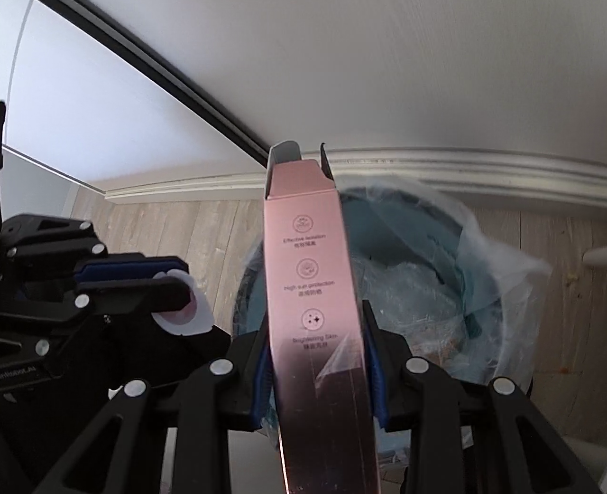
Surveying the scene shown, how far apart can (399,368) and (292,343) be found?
0.120 feet

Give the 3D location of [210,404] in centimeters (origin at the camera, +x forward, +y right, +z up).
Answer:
(6.6, -2.5, -4.1)

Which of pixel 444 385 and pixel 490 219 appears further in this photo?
pixel 490 219

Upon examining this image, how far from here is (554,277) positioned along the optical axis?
0.403m

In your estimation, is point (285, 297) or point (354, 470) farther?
point (285, 297)

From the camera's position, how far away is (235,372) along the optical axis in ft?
0.266

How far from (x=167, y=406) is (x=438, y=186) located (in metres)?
0.463

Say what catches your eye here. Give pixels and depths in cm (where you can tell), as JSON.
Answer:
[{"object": "long pink box", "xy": [315, 308], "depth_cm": 10.2}, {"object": "lined bin", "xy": [415, 270]}, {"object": "small white scrap", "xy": [195, 321]}]

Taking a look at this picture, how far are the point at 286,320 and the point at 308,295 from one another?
0.48 inches

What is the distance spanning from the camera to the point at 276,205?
12.1 centimetres

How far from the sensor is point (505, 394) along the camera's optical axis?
0.203 ft

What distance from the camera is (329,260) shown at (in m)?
0.108

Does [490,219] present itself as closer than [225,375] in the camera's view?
No

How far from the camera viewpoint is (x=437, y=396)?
66mm

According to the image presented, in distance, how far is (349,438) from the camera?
79mm

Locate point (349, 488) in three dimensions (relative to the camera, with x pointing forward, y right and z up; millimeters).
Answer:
(71, 14, -79)

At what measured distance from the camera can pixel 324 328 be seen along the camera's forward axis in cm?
9.8

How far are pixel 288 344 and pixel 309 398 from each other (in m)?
0.020
